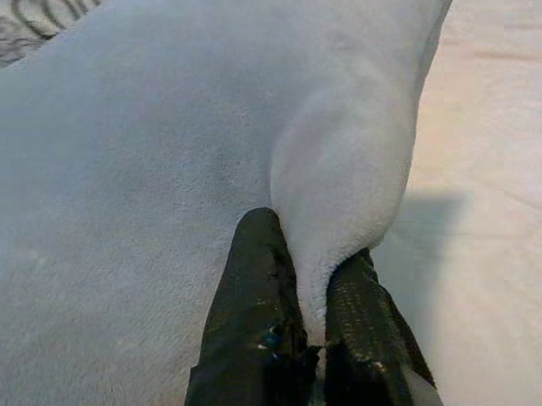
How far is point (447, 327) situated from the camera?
295 millimetres

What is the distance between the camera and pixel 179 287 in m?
0.093

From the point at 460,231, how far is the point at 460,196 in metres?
0.049

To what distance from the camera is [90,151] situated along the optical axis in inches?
4.60

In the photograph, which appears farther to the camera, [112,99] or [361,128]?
[112,99]

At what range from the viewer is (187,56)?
130mm

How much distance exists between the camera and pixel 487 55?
0.635 meters

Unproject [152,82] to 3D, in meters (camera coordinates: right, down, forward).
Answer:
(-0.039, -0.040, 0.125)

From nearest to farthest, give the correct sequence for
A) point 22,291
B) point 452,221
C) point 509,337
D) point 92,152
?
point 22,291
point 92,152
point 509,337
point 452,221

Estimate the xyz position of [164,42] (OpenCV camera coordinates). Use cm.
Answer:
(-3.8, -5.7, 13.5)

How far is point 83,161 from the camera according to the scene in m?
0.115

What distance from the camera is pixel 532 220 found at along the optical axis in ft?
1.126

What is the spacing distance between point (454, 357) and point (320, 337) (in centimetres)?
26.8

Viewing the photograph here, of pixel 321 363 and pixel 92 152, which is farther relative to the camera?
pixel 92 152

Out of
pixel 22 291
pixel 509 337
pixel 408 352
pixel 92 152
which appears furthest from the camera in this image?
pixel 509 337

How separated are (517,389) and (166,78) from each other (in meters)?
0.298

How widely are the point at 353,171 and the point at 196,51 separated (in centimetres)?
8.0

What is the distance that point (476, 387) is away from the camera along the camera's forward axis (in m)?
0.271

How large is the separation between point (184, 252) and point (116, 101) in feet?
0.198

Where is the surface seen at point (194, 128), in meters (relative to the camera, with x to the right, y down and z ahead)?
(-0.024, -0.023, 0.118)

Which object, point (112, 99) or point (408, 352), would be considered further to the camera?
point (112, 99)

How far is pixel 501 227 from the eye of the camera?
13.63 inches
